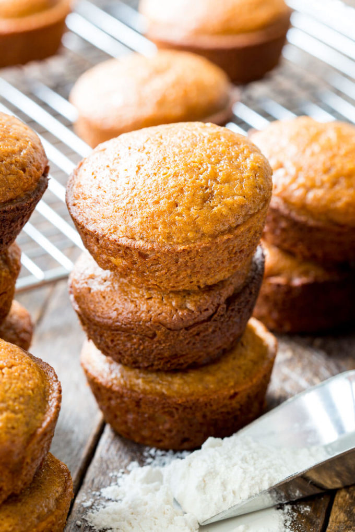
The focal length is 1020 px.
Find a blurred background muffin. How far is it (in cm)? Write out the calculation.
Position in the image: (149, 94)
Edge pixels: (73, 103), (229, 84)
Span in pixels = √((229 − 73)² + (103 − 84)²) = 157 px
Physical span ≈ 8.0 cm
Distance from the camera = focal length × physical span ÷ span in pixels = 1020 × 8.0 ÷ 157 = 52.0 cm
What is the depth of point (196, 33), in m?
0.596
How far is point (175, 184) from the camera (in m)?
0.336
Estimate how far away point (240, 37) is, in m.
0.598
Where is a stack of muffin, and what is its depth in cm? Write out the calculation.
Position in the image: (173, 282)
Edge pixels: (167, 125), (178, 447)
Span in pixels = √((178 − 167)² + (447 − 125)²) = 322 px
Physical span ≈ 11.1 cm
Distance from the camera = focal length × physical span ÷ span in pixels = 1020 × 11.1 ÷ 322 = 35.2 cm
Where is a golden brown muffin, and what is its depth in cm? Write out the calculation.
Position in the image: (172, 205)
Edge pixels: (70, 211), (269, 196)
Span in pixels = √((269 − 70)² + (211 − 196)²) = 200 px
Physical span ≈ 6.6 cm
Distance from the camera = focal length × physical span ÷ span in pixels = 1020 × 6.6 ÷ 200 = 33.7 cm
